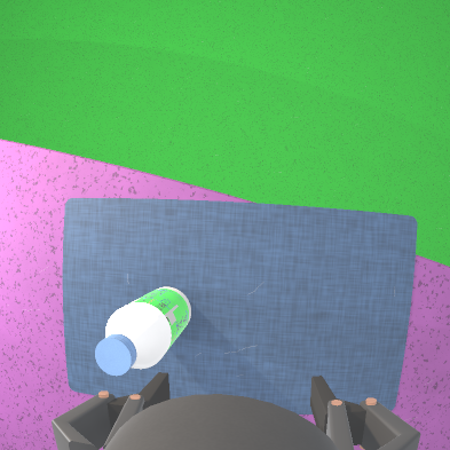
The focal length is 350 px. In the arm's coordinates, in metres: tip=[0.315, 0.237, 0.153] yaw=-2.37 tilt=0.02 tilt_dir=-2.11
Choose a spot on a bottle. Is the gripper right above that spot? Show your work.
Bottle: at (143, 331)
Going straight down, the gripper lands at: (247, 304)
Gap right in the picture ≈ -0.082 m
Gap up in the picture ≈ 0.003 m
Picture right, in the arm's axes = (cos(yaw), sin(yaw)) = (cos(-2.37), sin(-2.37)) = (-0.717, -0.697)
Picture up, in the arm's axes = (-sin(yaw), cos(yaw)) = (0.697, -0.717)
Move = gap right × picture right + gap up × picture up = -0.082 × (-0.717, -0.697) + 0.003 × (0.697, -0.717) = (0.061, 0.055) m
Goal = tip + move = (0.315, 0.237) + (0.061, 0.055) = (0.376, 0.292) m
Length of the move = √(0.061² + 0.055²) = 0.082 m
Lined up (within 0.02 m)? 0.082 ≥ 0.02, so no
